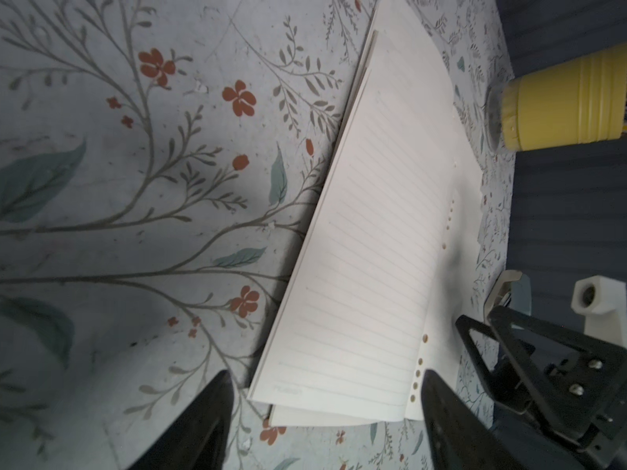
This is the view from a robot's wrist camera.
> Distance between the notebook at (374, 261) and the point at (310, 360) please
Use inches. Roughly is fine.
3 in
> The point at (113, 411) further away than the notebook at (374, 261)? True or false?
false
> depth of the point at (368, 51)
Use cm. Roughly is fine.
20 cm
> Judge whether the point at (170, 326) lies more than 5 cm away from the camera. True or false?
true
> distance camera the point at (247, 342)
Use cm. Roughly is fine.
14 cm
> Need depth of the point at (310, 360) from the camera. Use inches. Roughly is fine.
6 in
